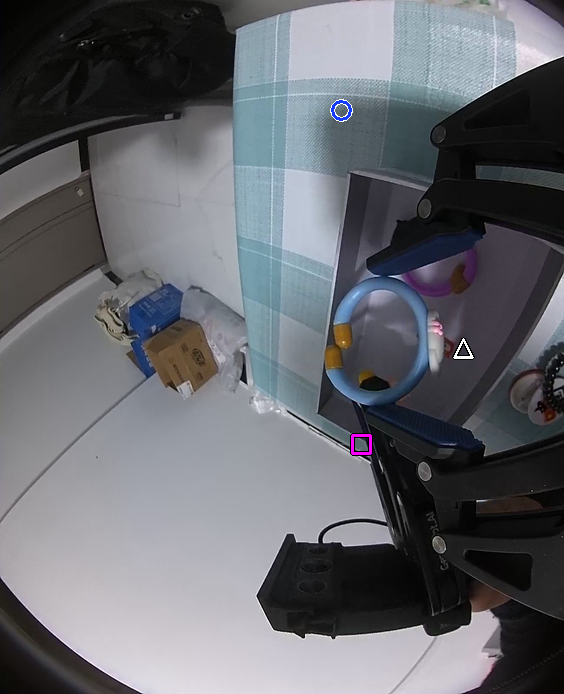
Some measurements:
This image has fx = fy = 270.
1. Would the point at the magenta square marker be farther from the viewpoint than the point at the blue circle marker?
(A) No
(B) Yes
(B) Yes
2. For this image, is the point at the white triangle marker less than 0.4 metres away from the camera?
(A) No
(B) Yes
(B) Yes
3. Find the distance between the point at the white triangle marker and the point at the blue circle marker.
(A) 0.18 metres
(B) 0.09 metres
(A) 0.18 metres
